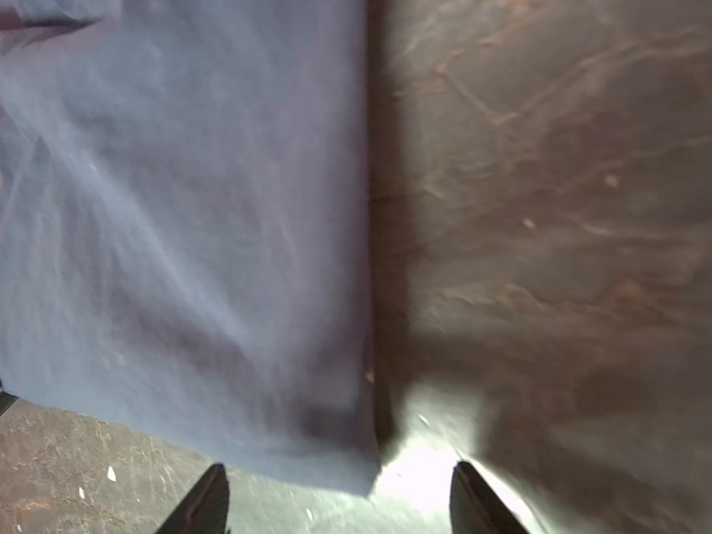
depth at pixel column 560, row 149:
91 millimetres.
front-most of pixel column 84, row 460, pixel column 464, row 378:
Pixel column 464, row 378.
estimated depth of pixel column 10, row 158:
174 millimetres.
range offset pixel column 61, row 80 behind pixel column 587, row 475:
39 millimetres.
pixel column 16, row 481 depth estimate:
293 millimetres.
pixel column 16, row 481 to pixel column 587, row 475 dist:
418 millimetres.
